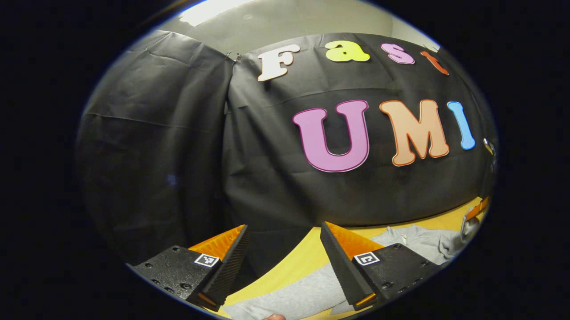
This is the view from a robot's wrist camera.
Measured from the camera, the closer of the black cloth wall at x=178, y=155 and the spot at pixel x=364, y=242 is the spot at pixel x=364, y=242.
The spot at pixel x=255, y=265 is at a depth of 68.9 centimeters.
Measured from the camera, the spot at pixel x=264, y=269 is 67.8 centimeters away.
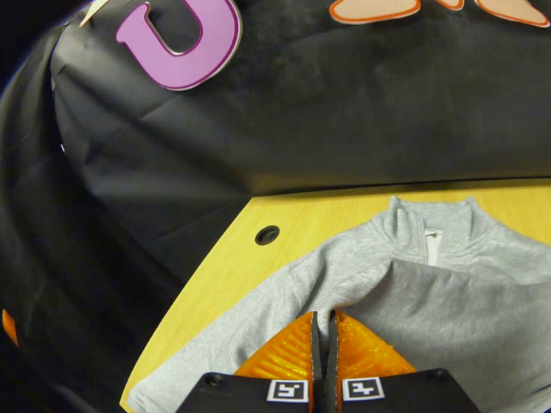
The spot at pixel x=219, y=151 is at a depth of 45.4 centimeters.
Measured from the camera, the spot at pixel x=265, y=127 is 38.9 centimeters away.
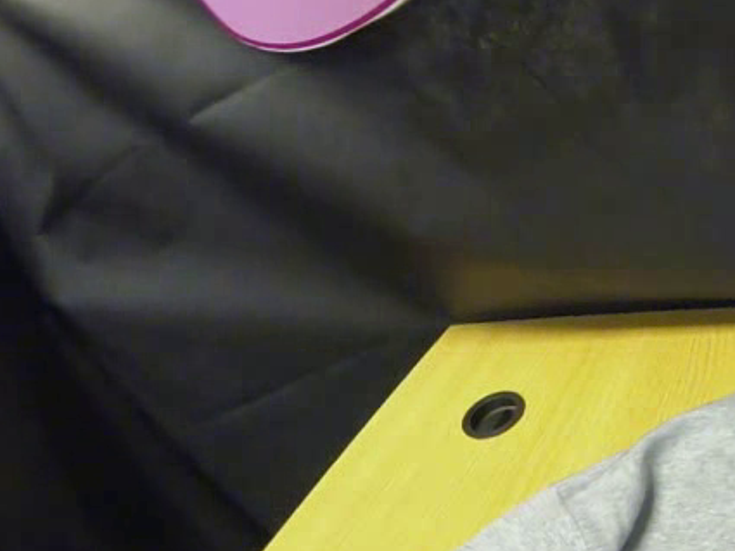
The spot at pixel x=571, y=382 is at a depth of 40.7 centimeters.
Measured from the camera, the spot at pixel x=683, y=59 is 27.7 centimeters away.
